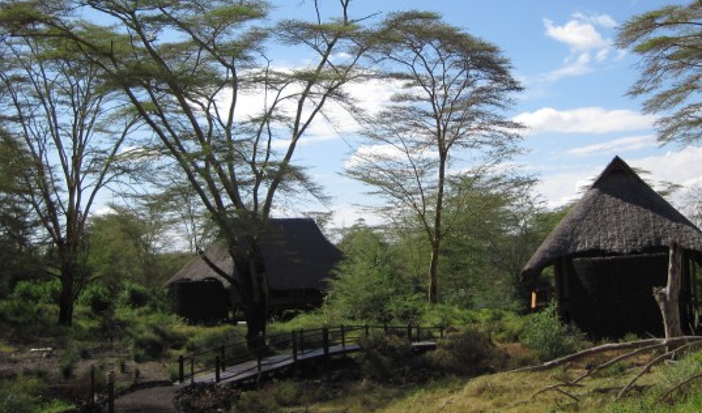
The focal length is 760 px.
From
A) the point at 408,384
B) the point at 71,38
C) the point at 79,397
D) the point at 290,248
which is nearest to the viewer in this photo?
the point at 79,397

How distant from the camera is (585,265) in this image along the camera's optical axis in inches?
683

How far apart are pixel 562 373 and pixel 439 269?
1921 centimetres

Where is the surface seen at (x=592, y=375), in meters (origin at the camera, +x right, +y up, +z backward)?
(4.15, -2.90, -12.97)

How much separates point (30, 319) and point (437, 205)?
1402 cm

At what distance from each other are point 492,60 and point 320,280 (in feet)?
34.5

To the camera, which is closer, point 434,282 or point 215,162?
point 215,162

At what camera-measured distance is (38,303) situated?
96.4ft

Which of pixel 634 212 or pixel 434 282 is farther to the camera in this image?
pixel 434 282

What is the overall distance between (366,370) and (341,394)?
1.62 meters

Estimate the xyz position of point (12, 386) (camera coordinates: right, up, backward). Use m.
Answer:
(-4.64, -2.46, -10.81)

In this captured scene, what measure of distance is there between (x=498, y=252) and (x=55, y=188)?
17.6 meters

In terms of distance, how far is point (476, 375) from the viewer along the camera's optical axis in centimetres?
1528

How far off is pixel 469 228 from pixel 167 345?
12.5 m

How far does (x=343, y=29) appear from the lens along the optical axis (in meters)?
20.9

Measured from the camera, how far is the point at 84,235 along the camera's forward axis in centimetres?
2766

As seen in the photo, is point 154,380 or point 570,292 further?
point 570,292

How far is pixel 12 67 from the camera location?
24014 millimetres

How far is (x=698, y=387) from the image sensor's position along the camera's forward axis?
8.28 meters

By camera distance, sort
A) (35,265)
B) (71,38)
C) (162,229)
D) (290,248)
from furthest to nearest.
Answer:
(162,229) > (290,248) > (35,265) > (71,38)

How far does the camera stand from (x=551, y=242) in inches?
712

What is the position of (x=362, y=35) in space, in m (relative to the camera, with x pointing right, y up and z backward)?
(0.34, 4.89, -21.79)

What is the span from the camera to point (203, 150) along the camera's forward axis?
18512mm
